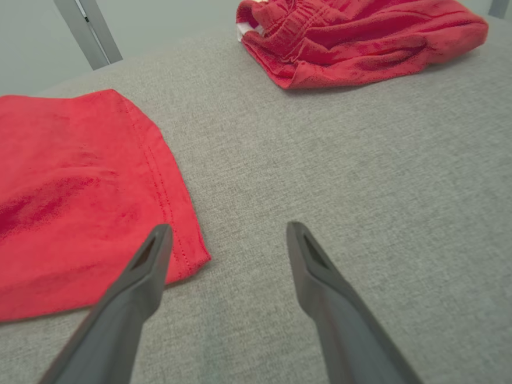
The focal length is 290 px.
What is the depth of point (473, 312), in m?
0.11
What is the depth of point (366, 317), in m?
0.07
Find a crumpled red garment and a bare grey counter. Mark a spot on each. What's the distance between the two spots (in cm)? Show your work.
Crumpled red garment: pixel (358, 35), depth ≈ 20.1 cm
Bare grey counter: pixel (428, 203), depth ≈ 14.0 cm
Offset across the image ≈ 12.2 cm
Depth offset = 20.1 - 14.0 = 6.1 cm
Distance = √(offset across the image² + depth offset²) = √(12.2² + 6.1²) = 13.6 cm
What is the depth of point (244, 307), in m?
0.13
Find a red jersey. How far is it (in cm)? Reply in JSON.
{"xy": [21, 193], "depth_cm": 15.9}
